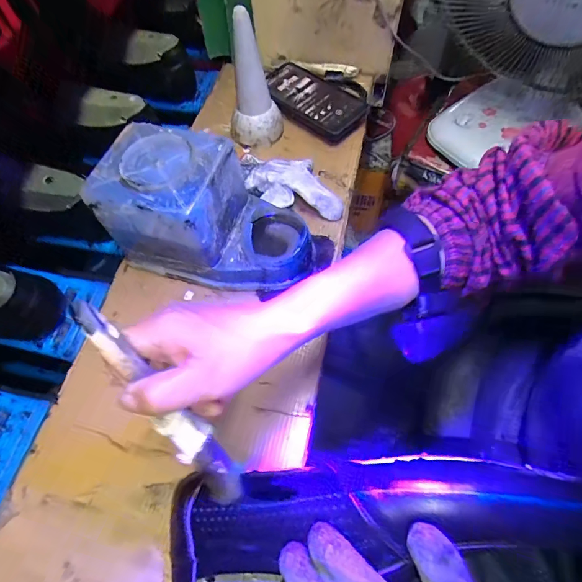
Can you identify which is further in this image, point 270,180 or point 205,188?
point 270,180

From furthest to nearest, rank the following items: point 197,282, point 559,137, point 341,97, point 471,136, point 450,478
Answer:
point 471,136, point 341,97, point 197,282, point 559,137, point 450,478

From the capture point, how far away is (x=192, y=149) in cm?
33.2

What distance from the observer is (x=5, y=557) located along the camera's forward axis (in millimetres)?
294

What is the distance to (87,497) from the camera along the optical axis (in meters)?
0.314

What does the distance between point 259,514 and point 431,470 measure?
0.354ft

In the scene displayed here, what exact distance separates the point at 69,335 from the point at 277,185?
0.286 meters

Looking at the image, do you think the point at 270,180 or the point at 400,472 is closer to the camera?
the point at 400,472

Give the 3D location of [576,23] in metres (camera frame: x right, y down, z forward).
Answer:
(0.339, -0.317, 0.444)

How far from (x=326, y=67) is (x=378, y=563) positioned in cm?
58.5

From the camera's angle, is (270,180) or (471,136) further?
(471,136)

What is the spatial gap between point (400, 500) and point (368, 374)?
0.383 m

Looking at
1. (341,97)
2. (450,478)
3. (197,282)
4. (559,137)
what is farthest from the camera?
(341,97)

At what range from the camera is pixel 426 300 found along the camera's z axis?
11.21 inches

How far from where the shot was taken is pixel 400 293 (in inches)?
11.05

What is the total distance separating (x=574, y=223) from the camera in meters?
0.230

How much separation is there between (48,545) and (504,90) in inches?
36.61

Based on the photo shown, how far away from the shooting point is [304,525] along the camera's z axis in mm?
219

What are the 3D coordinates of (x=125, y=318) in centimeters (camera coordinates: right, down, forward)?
(-17.1, 2.8, 38.5)

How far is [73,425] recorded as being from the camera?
33.8 centimetres

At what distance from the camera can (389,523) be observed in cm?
20.6

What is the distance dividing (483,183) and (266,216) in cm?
20.2

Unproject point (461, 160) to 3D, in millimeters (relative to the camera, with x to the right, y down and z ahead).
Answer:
(319, -244, 698)
